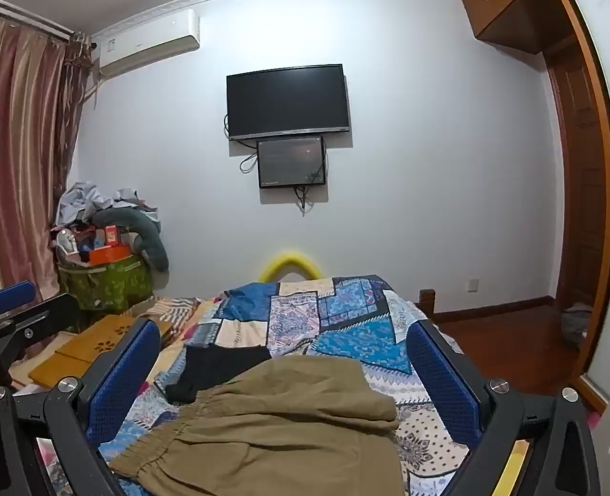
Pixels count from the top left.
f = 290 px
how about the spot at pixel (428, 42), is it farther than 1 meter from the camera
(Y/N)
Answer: Y
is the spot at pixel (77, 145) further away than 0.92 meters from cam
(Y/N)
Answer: Y
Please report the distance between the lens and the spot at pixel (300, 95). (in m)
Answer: 1.60 meters
